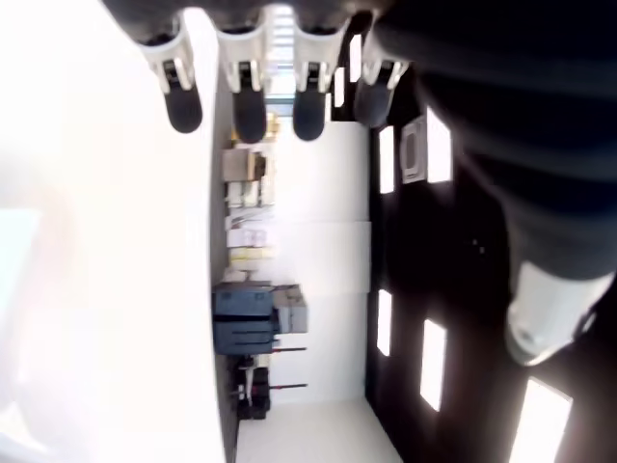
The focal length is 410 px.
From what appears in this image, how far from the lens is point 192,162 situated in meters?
0.426

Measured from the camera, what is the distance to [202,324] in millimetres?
501

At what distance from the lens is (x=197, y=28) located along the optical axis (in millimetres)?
393

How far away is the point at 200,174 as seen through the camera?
0.475m

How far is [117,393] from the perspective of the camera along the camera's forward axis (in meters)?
0.191

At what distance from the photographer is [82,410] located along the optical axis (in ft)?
0.475

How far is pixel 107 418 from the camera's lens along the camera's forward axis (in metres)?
0.170

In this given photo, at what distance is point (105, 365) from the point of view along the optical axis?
0.181 meters

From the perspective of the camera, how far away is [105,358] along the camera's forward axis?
7.18 inches
